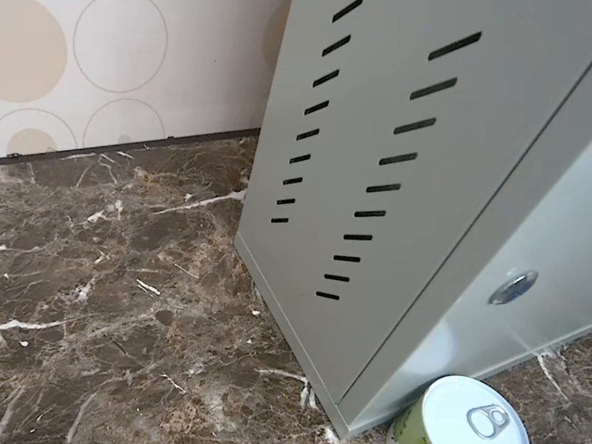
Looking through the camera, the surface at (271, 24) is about 59 cm away.
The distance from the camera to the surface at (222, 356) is 40 cm.
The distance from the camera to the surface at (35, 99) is 50 cm.
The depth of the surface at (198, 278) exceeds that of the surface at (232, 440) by 10 cm.
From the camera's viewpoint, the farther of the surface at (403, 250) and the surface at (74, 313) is the surface at (74, 313).
